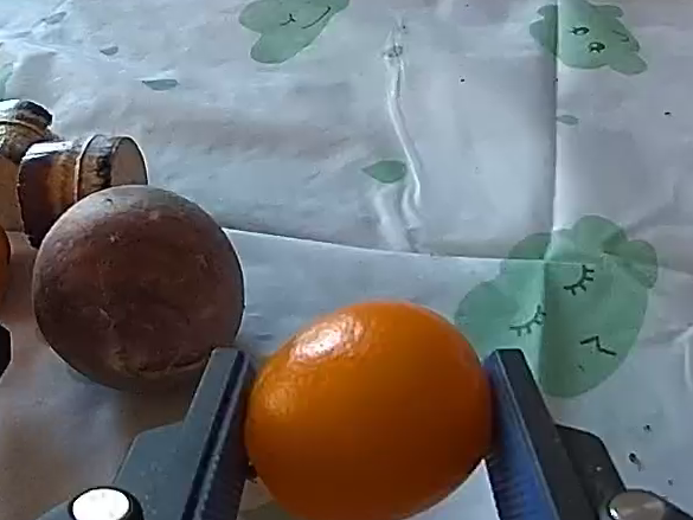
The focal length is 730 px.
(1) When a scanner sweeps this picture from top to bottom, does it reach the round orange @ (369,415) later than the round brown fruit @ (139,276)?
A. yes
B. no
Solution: A
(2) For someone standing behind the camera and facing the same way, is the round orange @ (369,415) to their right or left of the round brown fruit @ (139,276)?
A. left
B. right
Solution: B
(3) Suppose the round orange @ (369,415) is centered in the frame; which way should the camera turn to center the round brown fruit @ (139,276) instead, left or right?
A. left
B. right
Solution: A
